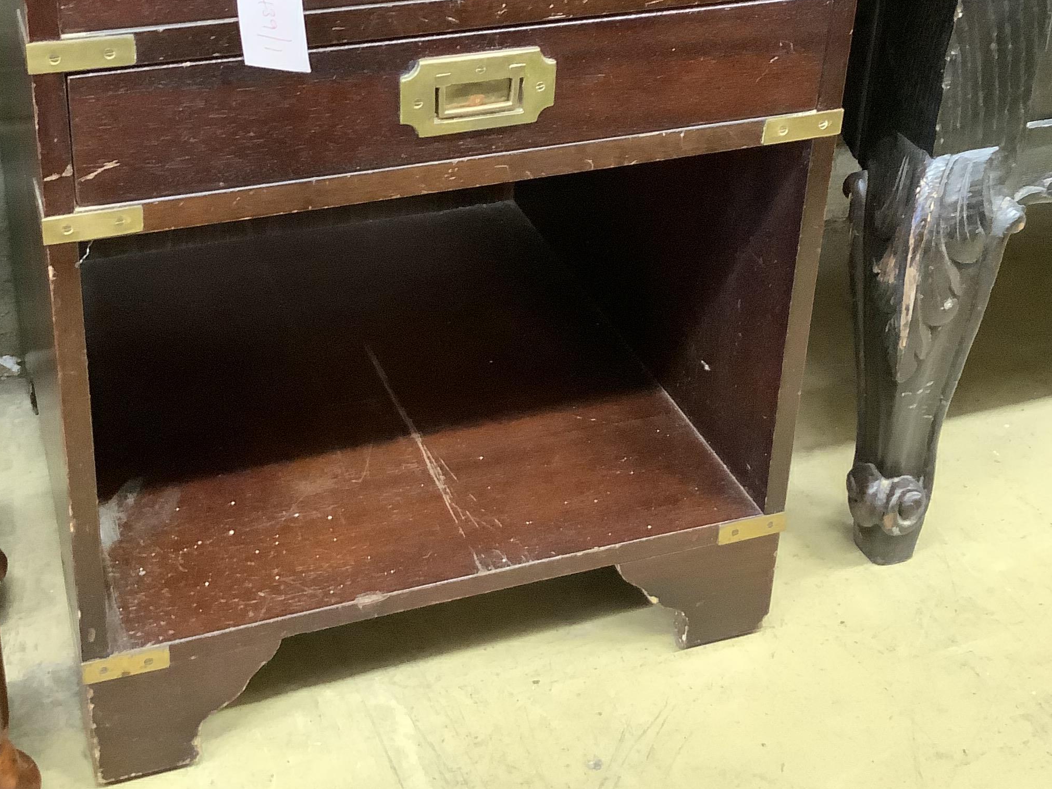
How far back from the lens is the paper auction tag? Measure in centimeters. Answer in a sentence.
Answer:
The estimated depth of the paper auction tag from the camera is 103.3 centimeters.
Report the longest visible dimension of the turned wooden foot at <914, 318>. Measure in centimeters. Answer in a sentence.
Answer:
The estimate for the length of the turned wooden foot at <914, 318> is 23.7 centimeters.
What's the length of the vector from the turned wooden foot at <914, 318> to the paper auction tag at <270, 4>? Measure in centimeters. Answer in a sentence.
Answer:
distance from the turned wooden foot at <914, 318> to the paper auction tag at <270, 4> is roughly 45.0 centimeters
